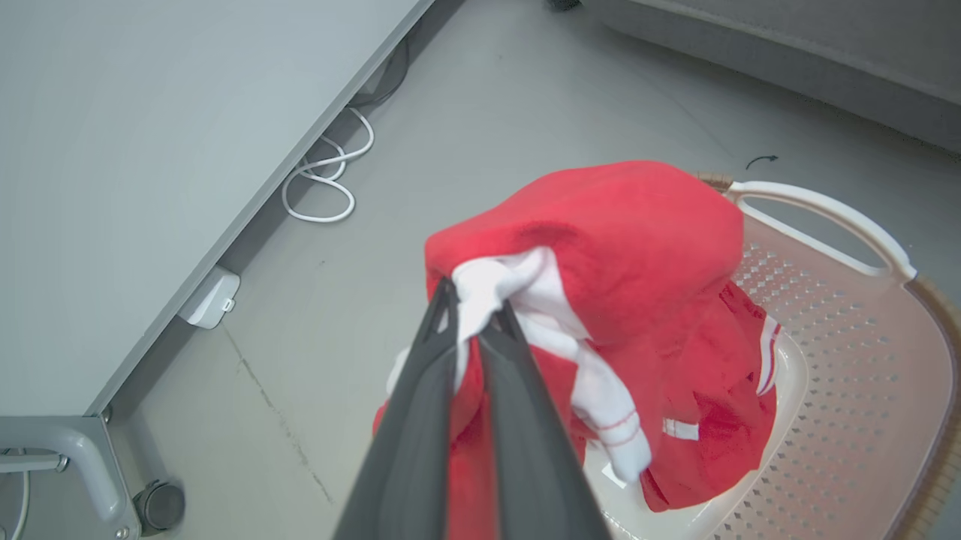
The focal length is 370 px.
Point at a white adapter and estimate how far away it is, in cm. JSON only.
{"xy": [211, 299], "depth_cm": 55.7}
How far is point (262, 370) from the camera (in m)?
0.52
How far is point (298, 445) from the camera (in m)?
0.46
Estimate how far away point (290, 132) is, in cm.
52.1
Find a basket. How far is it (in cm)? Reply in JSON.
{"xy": [848, 376], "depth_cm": 26.7}
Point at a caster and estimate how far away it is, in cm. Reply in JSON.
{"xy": [158, 505], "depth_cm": 45.6}
